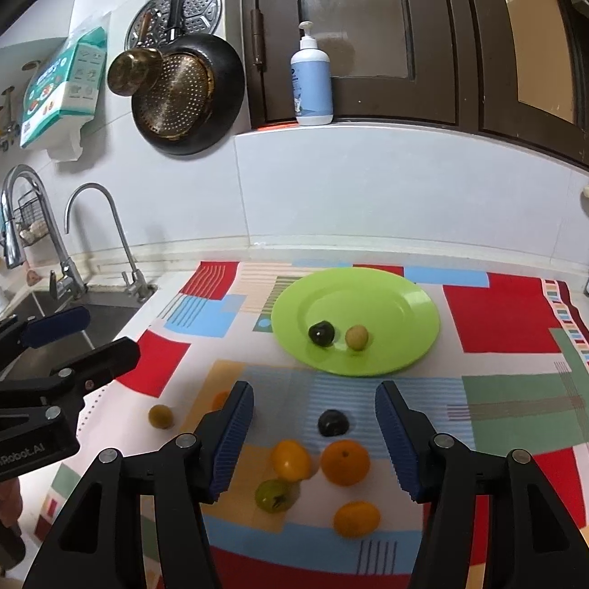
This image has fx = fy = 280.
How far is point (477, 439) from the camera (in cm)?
21.7
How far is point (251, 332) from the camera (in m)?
0.36
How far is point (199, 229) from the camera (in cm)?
48.7
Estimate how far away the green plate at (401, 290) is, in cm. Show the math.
Actual size ≈ 21.5 cm
Opposite edges: (271, 321), (440, 321)
Apparent size = 440 - 271 = 169 px
Distance from the camera = focal length × actual size / apparent size = 280 × 21.5 / 169 = 35.6 cm
